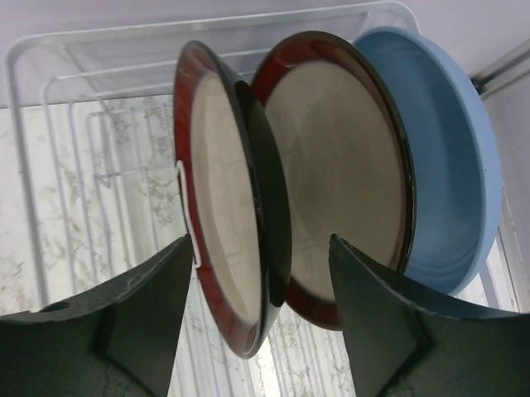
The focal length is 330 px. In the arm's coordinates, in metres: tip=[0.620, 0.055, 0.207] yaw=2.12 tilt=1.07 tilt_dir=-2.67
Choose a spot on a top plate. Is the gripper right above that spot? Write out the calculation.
Top plate: at (334, 117)
Going straight down, the gripper lands at: (259, 244)
Gap right in the picture ≈ 0.052 m
Gap up in the picture ≈ 0.082 m
Picture right, in the arm's axes = (cos(yaw), sin(yaw)) = (cos(2.12), sin(2.12)) = (-0.522, 0.853)
Picture up, in the arm's axes = (-sin(yaw), cos(yaw)) = (-0.853, -0.522)
Move = gap right × picture right + gap up × picture up = 0.052 × (-0.522, 0.853) + 0.082 × (-0.853, -0.522) = (-0.097, 0.002) m
Goal = tip + move = (0.620, 0.055) + (-0.097, 0.002) = (0.523, 0.057) m
Distance to move = √((-0.097)² + 0.002²) = 0.097 m
Lined up (within 0.02 m)? 0.097 ≥ 0.02, so no
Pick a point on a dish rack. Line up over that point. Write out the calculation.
Dish rack: at (89, 142)
Going straight down, the gripper lands at: (259, 244)
Gap right in the picture ≈ -0.148 m
Gap up in the picture ≈ 0.111 m
Picture right, in the arm's axes = (cos(yaw), sin(yaw)) = (cos(2.12), sin(2.12)) = (-0.522, 0.853)
Picture up, in the arm's axes = (-sin(yaw), cos(yaw)) = (-0.853, -0.522)
Move = gap right × picture right + gap up × picture up = -0.148 × (-0.522, 0.853) + 0.111 × (-0.853, -0.522) = (-0.017, -0.184) m
Goal = tip + move = (0.620, 0.055) + (-0.017, -0.184) = (0.603, -0.129) m
Distance to move = √((-0.017)² + (-0.184)²) = 0.185 m
Lined up before the move (within 0.02 m)? 0.185 ≥ 0.02, so no
